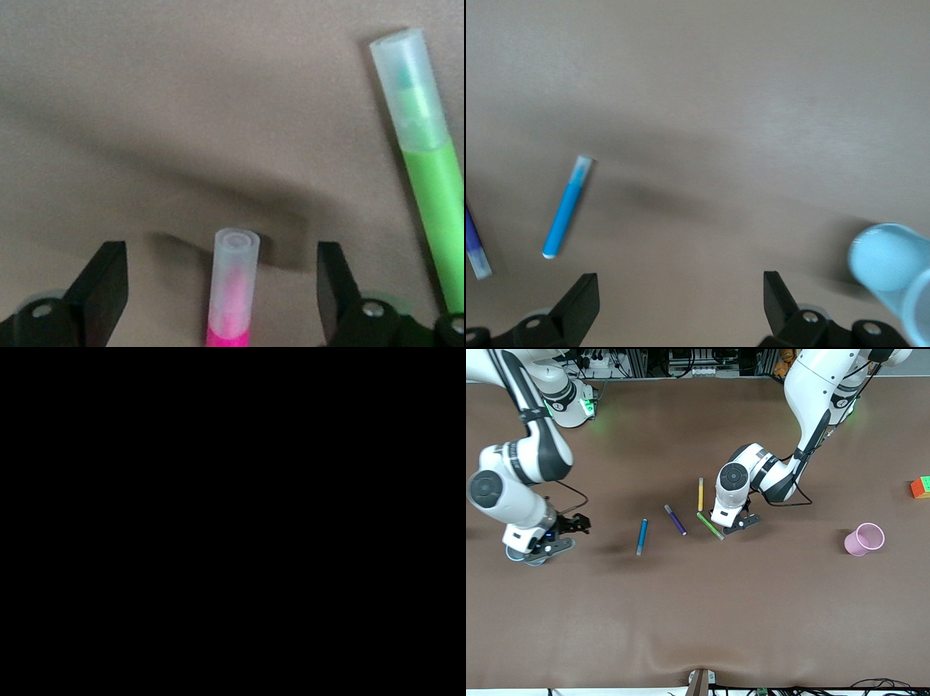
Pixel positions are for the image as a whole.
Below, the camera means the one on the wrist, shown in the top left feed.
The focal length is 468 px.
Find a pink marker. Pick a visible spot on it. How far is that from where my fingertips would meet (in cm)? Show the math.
Where the fingertips would meet: at (222, 282), depth ≈ 16.4 cm
Pink marker: at (229, 317), depth ≈ 16.5 cm
Forward = object depth - fingertip depth = 16.5 - 16.4 = 0.1 cm
Right of the fingertips ≈ 0.3 cm
Down from the fingertips ≈ 1.3 cm
Straight-line distance = √(forward² + right² + down²) = √(0.1² + 0.3² + 1.3²) = 1.3 cm
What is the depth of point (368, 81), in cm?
14.8
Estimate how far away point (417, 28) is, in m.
0.142
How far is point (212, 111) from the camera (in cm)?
15.5
